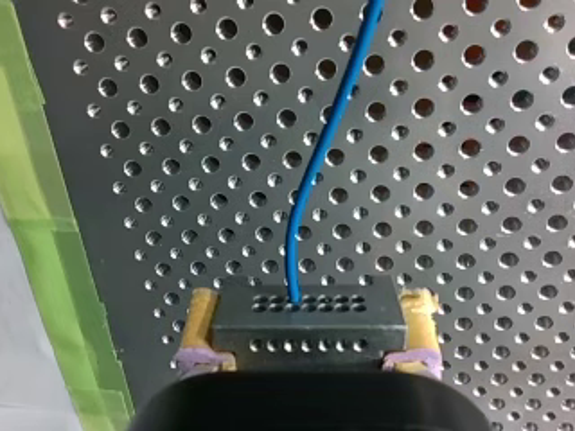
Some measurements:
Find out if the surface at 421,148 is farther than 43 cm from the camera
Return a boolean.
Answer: false
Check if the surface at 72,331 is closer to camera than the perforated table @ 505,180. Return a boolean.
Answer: false
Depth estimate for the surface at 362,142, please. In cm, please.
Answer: 24.5 cm
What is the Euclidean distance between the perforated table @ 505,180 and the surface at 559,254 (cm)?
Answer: 5.0 cm
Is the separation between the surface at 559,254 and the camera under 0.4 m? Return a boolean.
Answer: true
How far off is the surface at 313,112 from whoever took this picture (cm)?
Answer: 24.2 cm
